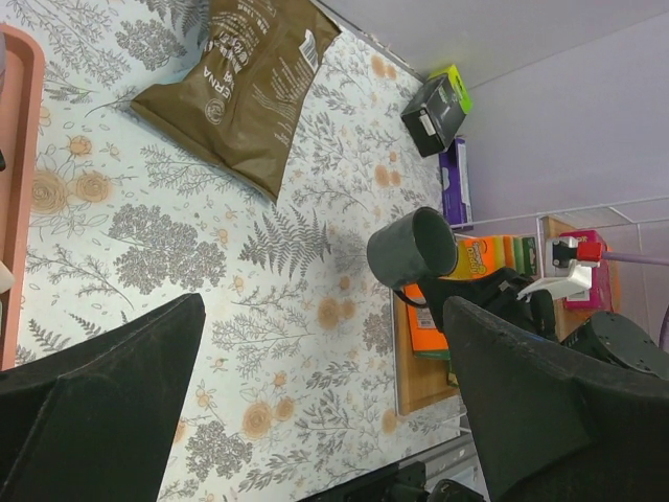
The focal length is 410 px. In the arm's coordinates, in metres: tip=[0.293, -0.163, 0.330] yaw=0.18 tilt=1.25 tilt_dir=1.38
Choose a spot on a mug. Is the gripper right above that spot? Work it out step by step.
Mug: pixel (413, 247)
Spot straight below the gripper: (69, 324)
Error right in the image ≈ 0.308 m
Error up in the image ≈ 0.096 m
Image right, in the arm's axes = (cos(yaw), sin(yaw)) = (cos(0.18), sin(0.18)) = (0.984, 0.179)
Image up, in the arm's axes = (-sin(yaw), cos(yaw)) = (-0.179, 0.984)
Move = error right × image right + error up × image up = 0.308 × (0.984, 0.179) + 0.096 × (-0.179, 0.984) = (0.286, 0.150) m
Target = tip + move = (0.293, -0.163) + (0.286, 0.150) = (0.579, -0.013) m
Length of the move = √(0.286² + 0.150²) = 0.323 m
Lined up (within 0.02 m)? 0.323 ≥ 0.02, so no
